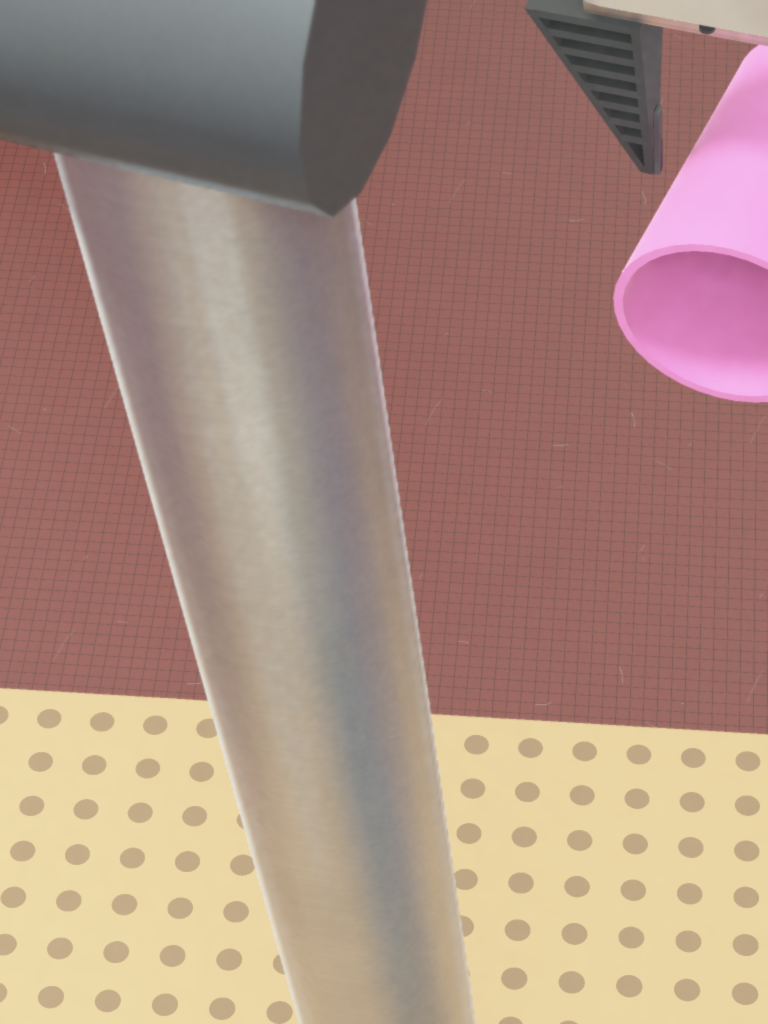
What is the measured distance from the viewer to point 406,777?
56.5 centimetres

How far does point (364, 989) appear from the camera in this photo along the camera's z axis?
25.01 inches

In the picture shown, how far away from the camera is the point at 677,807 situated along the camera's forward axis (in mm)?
1256

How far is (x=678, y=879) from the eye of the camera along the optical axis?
4.044 ft

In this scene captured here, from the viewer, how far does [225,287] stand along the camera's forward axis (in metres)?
0.418

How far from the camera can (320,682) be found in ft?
1.702

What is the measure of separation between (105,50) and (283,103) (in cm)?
2.3

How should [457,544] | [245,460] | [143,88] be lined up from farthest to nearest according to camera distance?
1. [457,544]
2. [245,460]
3. [143,88]

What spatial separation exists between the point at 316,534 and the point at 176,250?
0.262 feet

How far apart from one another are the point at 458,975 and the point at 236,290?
28.1 centimetres

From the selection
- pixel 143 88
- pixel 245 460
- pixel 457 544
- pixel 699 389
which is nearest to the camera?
pixel 143 88

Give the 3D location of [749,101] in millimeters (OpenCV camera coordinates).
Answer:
(117, -131, 971)

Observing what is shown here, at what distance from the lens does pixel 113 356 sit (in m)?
0.456

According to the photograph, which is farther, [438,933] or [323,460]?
[438,933]

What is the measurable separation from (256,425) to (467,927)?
2.603 ft

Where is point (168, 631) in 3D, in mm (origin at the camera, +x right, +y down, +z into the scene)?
(-166, 92, 2347)

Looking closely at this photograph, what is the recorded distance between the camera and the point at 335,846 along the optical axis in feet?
1.884

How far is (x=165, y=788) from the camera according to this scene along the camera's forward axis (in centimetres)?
126.7

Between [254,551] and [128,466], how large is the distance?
199.0 centimetres

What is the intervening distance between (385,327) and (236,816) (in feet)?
4.373

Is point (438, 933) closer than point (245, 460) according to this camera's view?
No

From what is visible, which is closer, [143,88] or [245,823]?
[143,88]

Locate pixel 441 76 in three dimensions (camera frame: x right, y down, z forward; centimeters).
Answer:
(5.2, -39.6, 276.7)
